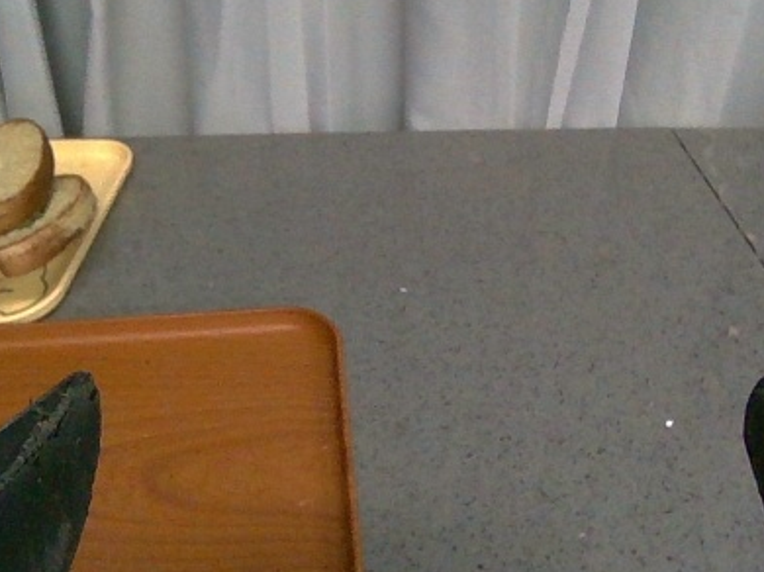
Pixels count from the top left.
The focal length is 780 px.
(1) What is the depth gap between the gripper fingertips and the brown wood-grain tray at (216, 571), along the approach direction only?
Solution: 5.6 in
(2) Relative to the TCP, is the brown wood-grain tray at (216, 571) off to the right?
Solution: no
